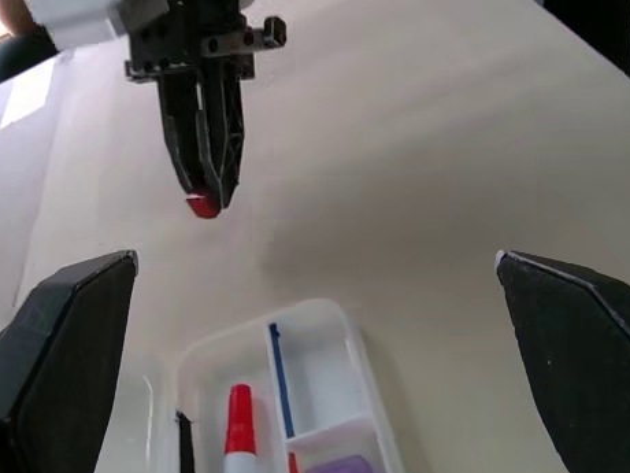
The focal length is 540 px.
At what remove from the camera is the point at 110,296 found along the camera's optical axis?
86 millimetres

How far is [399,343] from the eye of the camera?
0.24 meters

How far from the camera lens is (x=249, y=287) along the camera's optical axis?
0.28 metres

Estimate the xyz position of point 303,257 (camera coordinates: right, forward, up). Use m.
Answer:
(-0.007, 0.286, -0.011)

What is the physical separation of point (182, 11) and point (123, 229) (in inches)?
6.81

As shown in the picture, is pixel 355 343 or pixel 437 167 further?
pixel 437 167

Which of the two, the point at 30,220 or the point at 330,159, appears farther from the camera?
the point at 30,220

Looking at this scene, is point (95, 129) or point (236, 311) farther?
point (95, 129)

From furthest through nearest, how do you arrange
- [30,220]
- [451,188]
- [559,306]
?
[30,220], [451,188], [559,306]

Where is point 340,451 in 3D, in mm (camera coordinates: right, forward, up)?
(10, 213, -85)

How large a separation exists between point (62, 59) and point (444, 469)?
0.64m

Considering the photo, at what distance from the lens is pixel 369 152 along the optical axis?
323mm

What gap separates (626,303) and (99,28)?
0.21 metres

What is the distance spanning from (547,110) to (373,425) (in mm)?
195

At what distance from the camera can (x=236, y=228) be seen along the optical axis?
31.7cm

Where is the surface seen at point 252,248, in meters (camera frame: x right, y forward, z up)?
(-0.035, 0.301, -0.007)

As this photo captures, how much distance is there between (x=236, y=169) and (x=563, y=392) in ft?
0.77

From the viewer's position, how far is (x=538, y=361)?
0.09 m

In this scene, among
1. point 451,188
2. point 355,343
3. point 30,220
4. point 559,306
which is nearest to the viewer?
point 559,306

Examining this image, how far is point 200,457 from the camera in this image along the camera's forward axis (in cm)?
22.8

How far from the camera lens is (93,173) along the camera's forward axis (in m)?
0.43

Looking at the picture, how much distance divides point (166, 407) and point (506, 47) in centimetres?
29.2

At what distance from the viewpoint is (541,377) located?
0.09 meters
